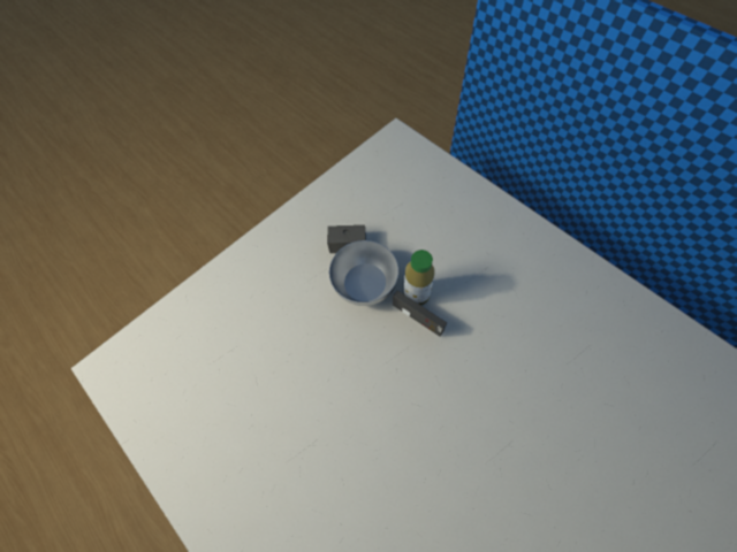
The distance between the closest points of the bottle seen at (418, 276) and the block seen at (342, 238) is 9.5 cm.
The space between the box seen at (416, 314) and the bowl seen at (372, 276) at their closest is 0.6 cm.
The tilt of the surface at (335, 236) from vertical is 89°.
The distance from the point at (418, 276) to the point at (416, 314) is 7.7 cm.
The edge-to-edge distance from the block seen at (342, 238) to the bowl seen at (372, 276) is 0.8 cm.
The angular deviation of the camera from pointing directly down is 26°.
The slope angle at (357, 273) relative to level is 1°.
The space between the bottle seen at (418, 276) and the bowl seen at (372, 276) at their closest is 1.1 cm.
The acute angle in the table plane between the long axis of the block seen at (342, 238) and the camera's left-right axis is 1°.
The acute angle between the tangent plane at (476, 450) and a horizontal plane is 0°.
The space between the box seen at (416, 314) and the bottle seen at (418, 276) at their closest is 0.6 cm.
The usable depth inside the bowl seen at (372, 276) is 4.3 cm.
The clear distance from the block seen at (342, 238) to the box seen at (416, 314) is 10.4 cm.
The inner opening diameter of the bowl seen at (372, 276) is 10.7 cm.
